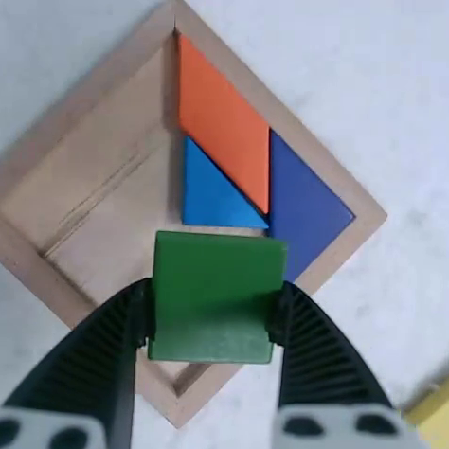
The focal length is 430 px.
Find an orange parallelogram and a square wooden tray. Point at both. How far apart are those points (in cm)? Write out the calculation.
Orange parallelogram: at (223, 117), depth ≈ 15.5 cm
Square wooden tray: at (66, 116), depth ≈ 15.5 cm
Offset in the image plane ≈ 5.7 cm
Depth offset = 15.5 - 15.5 = 0.0 cm
Distance = √(offset in the image plane² + depth offset²) = √(5.7² + 0.0²) = 5.7 cm
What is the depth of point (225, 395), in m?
0.17
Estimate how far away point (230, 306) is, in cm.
12.1
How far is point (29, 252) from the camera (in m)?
0.16
